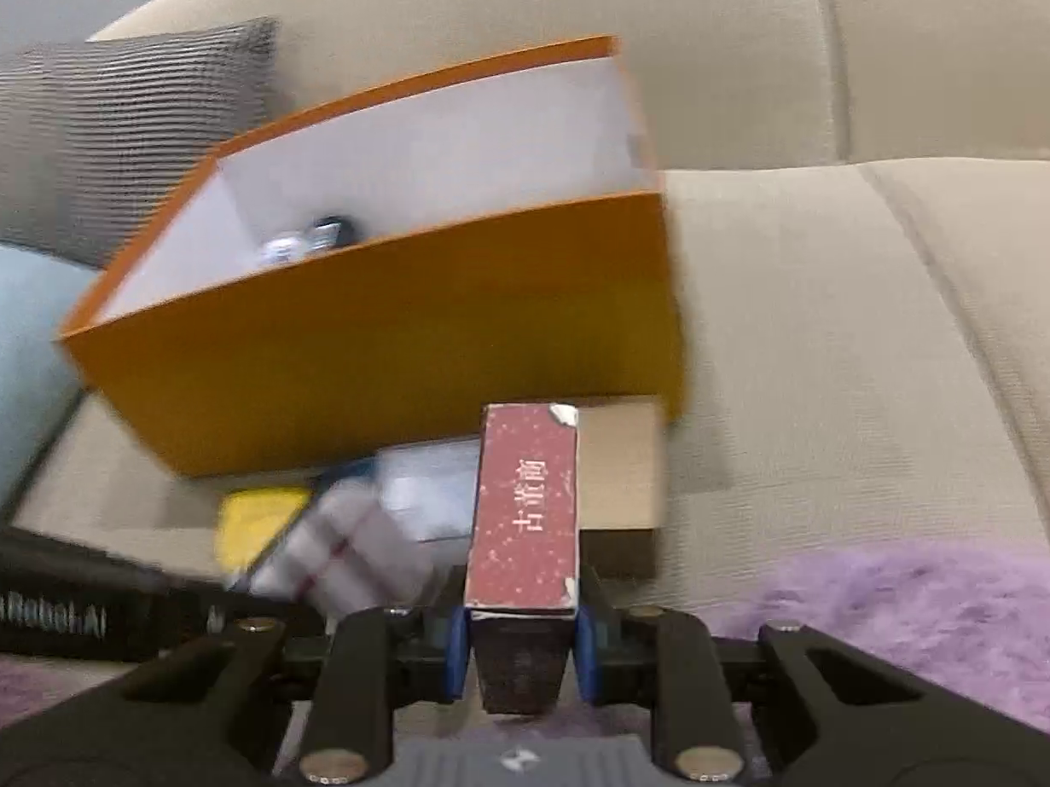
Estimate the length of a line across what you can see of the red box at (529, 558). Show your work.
Real span ≈ 1.9 cm
Edges: (469, 558), (577, 558)
Apparent span = 577 - 469 = 108 px
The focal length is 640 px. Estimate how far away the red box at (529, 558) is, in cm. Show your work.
Distance = focal length × real span / apparent span = 640 × 1.9 / 108 = 11.3 cm
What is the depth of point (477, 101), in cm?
30.3
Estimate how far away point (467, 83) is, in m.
0.295
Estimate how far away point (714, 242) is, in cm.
32.8
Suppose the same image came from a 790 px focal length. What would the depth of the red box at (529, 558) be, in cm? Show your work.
Distance = focal length × real span / apparent span = 790 × 1.9 / 108 = 13.9 cm
